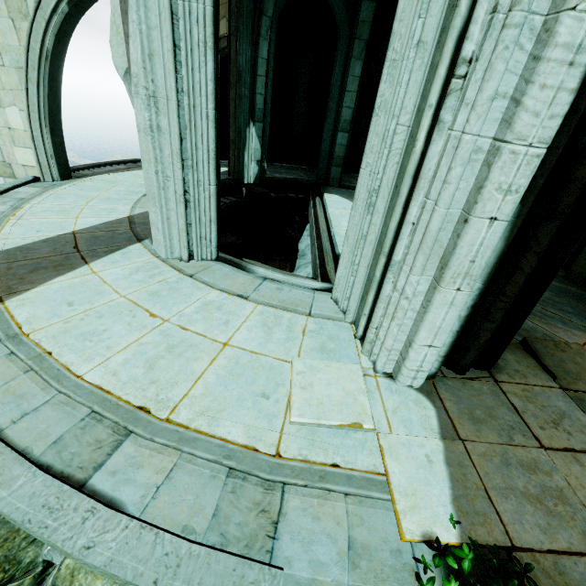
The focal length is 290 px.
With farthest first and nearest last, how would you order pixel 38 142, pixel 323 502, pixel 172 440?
pixel 38 142 → pixel 172 440 → pixel 323 502

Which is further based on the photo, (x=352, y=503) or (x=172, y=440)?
(x=172, y=440)

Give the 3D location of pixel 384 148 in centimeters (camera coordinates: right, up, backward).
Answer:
(98, 155, -315)

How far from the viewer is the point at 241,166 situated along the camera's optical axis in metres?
10.2

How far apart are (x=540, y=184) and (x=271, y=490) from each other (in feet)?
10.1

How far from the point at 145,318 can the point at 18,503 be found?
2.05 meters

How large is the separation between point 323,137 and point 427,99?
382 inches

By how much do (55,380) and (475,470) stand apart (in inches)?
152

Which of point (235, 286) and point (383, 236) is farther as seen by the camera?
point (235, 286)

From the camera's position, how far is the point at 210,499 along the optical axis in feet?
6.88

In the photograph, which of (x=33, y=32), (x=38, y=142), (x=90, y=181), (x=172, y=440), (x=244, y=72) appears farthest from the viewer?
(x=244, y=72)

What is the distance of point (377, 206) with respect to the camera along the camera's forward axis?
325cm

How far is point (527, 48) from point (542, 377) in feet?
11.4

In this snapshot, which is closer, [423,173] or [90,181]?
[423,173]

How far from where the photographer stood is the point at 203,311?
389 cm

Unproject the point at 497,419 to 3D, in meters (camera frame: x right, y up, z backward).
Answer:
(2.08, -1.29, -2.98)

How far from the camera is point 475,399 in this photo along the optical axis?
3.17m

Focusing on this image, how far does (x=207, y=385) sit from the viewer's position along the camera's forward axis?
292 cm

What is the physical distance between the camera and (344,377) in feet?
10.3

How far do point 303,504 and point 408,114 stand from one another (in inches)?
136

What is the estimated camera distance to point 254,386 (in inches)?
117

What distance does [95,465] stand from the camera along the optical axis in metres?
2.19

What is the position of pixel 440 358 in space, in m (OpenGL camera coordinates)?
(1.61, -0.71, -3.19)
